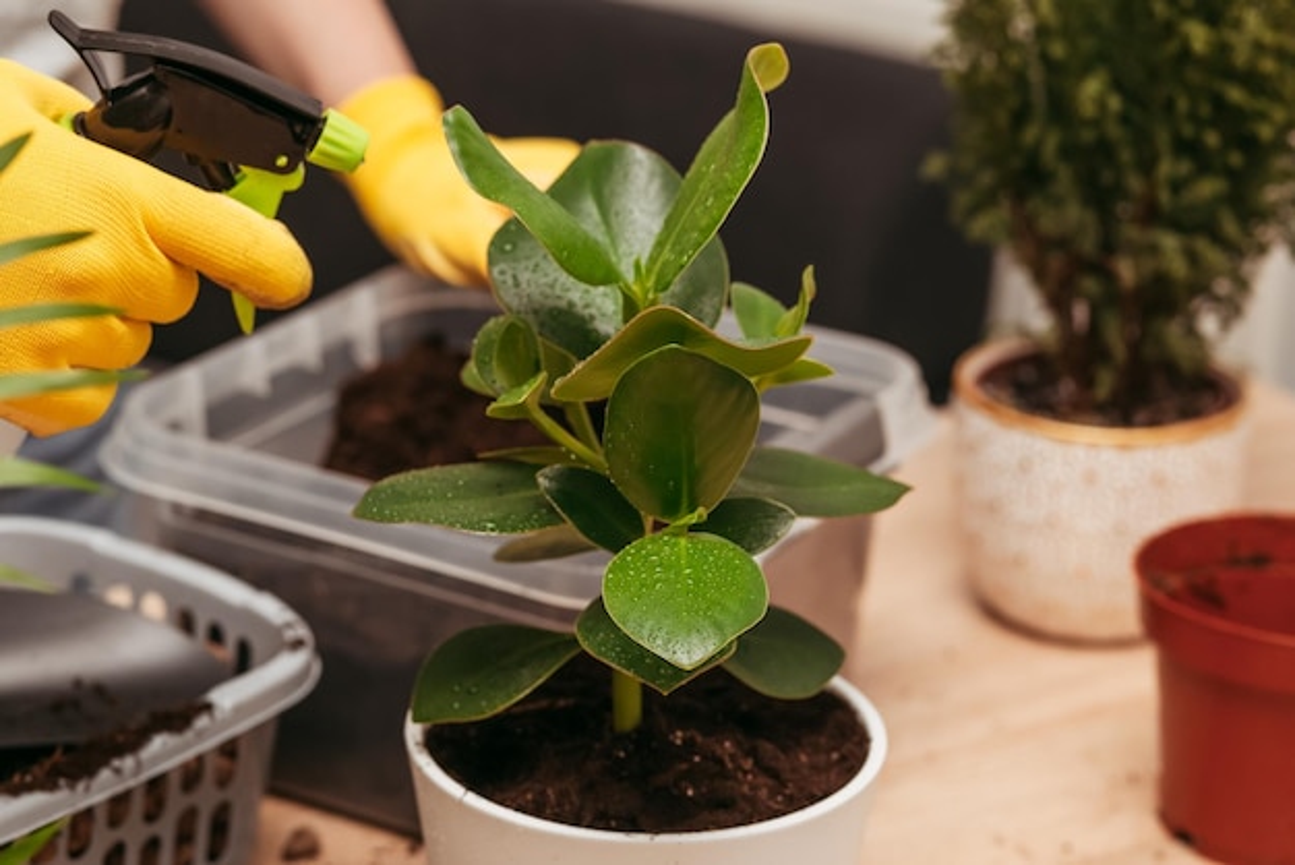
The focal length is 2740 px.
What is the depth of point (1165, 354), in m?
1.237
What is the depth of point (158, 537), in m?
1.131
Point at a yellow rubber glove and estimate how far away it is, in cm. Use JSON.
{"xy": [433, 181], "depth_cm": 125.2}
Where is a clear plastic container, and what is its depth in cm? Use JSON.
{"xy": [425, 580], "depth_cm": 104.1}
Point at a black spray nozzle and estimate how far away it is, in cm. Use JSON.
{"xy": [195, 106], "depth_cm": 88.5}
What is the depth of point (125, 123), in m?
0.896
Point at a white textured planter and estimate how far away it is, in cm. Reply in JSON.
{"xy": [1076, 503], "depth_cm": 119.6}
